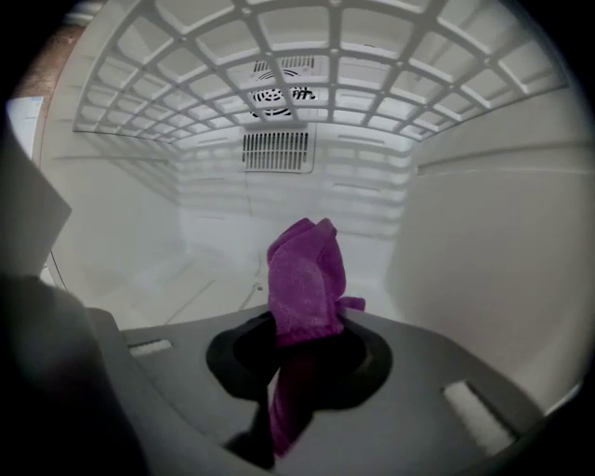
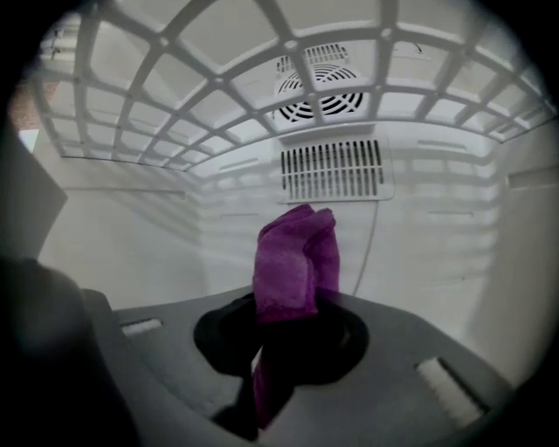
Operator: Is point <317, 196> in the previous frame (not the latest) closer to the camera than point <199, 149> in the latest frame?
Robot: No.
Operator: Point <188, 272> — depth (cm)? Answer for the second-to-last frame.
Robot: 17.6cm.
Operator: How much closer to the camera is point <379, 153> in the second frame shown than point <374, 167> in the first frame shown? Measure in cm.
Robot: 6.1cm.
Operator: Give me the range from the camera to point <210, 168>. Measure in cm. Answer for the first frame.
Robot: 18.2cm.
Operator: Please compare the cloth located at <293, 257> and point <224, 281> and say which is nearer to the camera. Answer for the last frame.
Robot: The cloth located at <293, 257>.
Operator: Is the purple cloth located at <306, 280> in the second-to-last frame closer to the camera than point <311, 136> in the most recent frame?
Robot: Yes.
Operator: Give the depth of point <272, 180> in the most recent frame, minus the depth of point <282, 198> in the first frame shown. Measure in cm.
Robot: -5.2cm.
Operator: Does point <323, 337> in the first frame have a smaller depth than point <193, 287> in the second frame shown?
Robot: Yes.
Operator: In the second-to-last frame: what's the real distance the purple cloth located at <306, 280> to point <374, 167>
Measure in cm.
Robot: 15.3cm.
